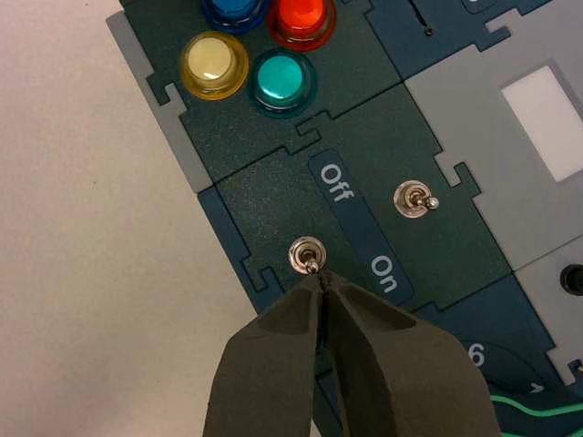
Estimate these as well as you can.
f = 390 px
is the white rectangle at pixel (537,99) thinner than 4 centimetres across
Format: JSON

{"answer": true}

